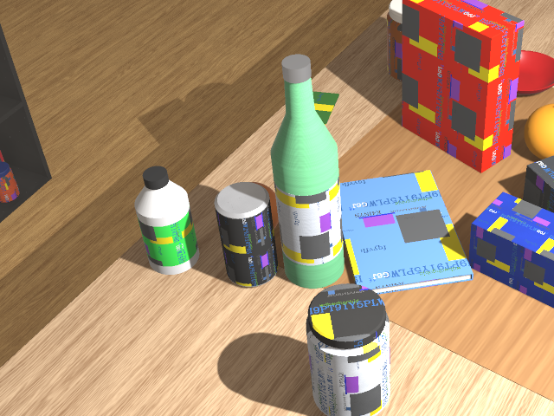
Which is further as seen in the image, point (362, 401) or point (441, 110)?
point (441, 110)

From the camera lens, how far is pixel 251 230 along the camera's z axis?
102.4cm

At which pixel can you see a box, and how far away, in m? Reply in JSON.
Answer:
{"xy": [460, 77], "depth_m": 1.154}

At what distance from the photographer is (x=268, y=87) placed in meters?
2.842

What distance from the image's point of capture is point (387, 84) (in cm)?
140.6

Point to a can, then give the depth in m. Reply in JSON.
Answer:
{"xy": [247, 233], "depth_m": 1.025}

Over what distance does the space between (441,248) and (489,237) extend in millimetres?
83

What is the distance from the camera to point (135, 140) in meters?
2.686

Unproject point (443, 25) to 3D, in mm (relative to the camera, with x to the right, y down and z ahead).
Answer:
(217, -237, 1135)

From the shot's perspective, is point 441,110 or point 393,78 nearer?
point 441,110

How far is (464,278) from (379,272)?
0.103 m

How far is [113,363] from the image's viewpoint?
101.6 centimetres

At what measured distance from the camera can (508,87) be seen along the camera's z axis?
115.2 centimetres

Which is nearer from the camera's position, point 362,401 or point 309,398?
point 362,401

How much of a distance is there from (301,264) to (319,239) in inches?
1.86

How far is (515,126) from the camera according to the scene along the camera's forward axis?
1288 mm

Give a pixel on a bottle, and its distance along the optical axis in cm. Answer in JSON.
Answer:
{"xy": [166, 224], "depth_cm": 106.4}

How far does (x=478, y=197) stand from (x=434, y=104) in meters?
0.149

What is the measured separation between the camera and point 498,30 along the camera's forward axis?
1.086 m

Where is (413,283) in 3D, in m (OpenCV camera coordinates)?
(0.165, 0.092, 1.058)

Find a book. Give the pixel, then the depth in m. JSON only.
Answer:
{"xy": [400, 234], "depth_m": 1.119}
